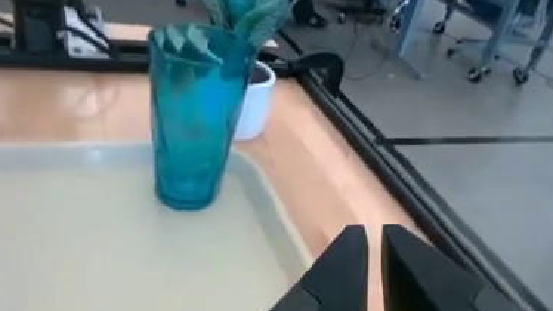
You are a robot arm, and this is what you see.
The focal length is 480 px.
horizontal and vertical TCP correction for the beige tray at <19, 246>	25 centimeters left, then 13 centimeters down
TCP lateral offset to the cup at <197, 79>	11 centimeters left
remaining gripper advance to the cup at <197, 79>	28 centimeters
